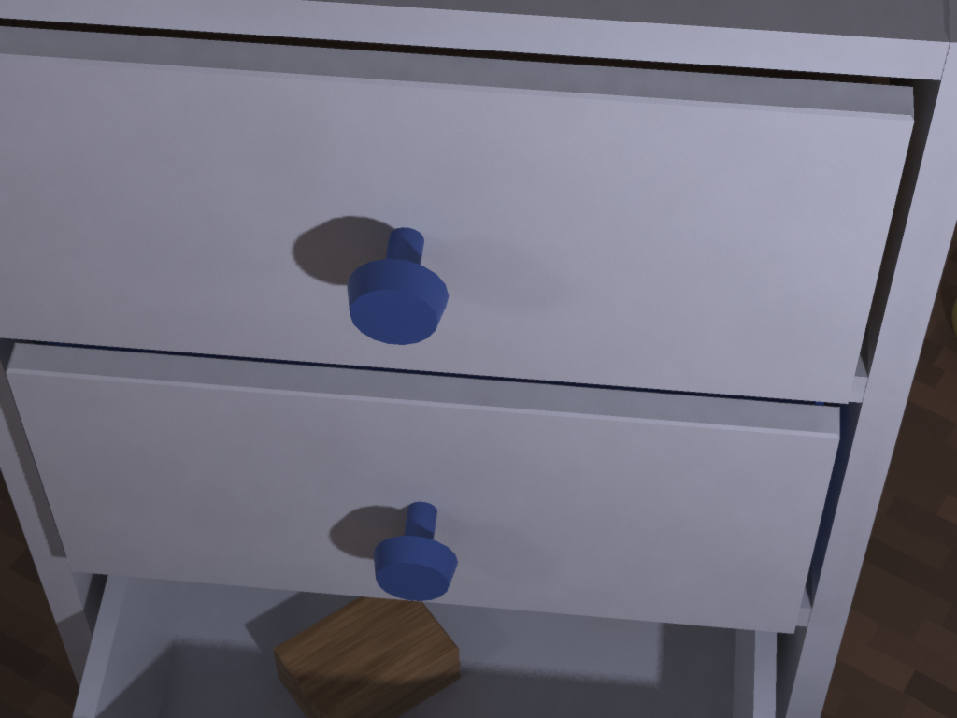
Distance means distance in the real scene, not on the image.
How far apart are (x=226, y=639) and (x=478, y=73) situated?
0.417 meters

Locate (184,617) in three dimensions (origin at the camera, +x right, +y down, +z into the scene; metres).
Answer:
(-0.128, 0.112, 0.869)

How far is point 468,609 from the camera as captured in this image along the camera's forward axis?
2.854ft

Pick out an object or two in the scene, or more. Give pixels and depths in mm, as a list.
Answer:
- block [368,660]: 824 mm

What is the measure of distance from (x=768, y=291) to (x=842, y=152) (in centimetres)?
5.9

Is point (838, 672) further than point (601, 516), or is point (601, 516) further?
point (838, 672)

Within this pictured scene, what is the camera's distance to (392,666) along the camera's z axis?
823 millimetres

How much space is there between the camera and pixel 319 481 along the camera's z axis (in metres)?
0.658

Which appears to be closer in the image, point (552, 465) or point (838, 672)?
point (552, 465)

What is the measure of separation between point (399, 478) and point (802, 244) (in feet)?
0.571

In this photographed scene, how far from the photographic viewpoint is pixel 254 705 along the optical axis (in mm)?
843

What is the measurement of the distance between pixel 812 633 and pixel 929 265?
210mm

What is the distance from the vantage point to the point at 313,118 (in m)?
0.521

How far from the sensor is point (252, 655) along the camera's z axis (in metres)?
0.857

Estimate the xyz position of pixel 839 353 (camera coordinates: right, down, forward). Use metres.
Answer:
(0.104, -0.001, 0.576)

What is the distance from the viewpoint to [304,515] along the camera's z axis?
2.219 ft

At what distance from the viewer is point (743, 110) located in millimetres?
502

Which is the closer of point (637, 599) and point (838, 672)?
point (637, 599)
